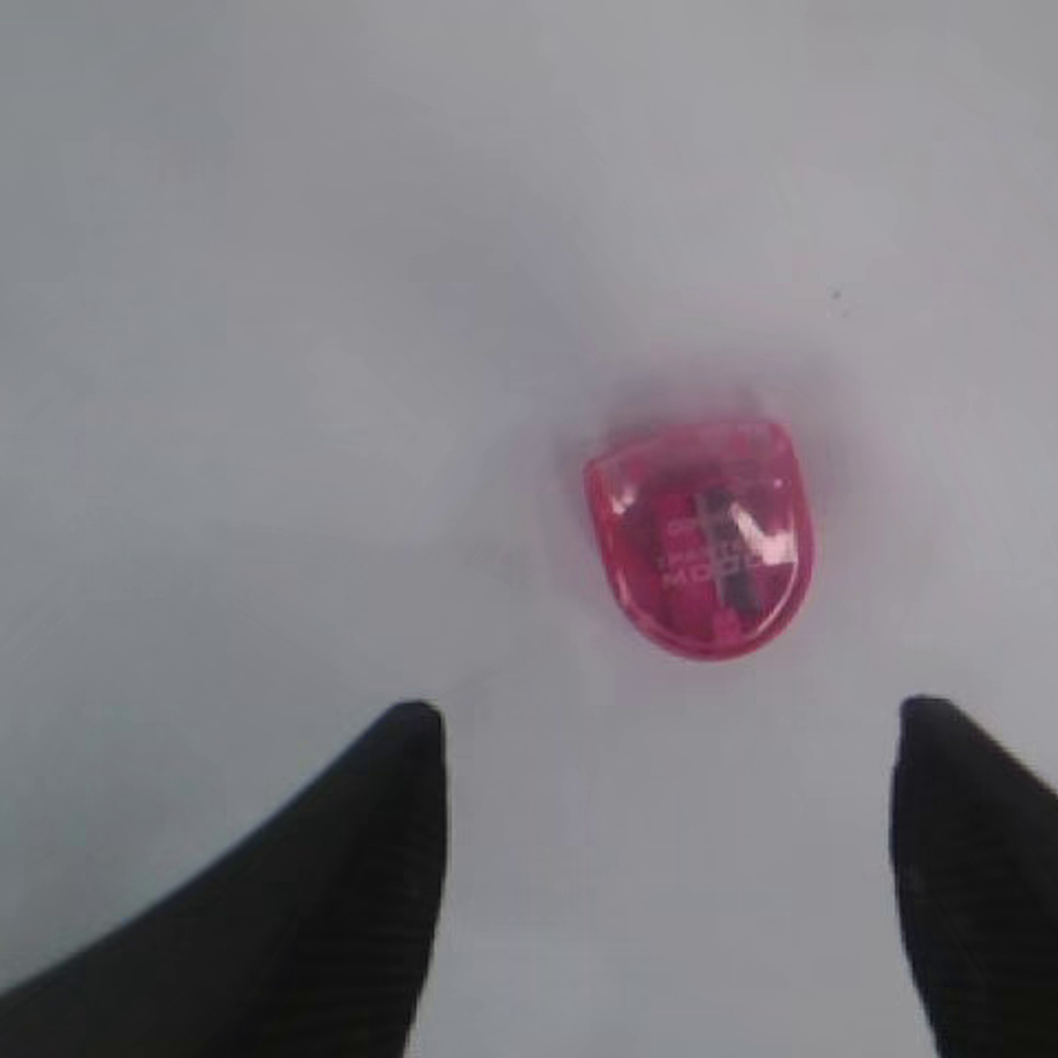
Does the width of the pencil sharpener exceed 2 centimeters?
yep

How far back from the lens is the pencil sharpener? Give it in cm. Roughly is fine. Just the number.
18

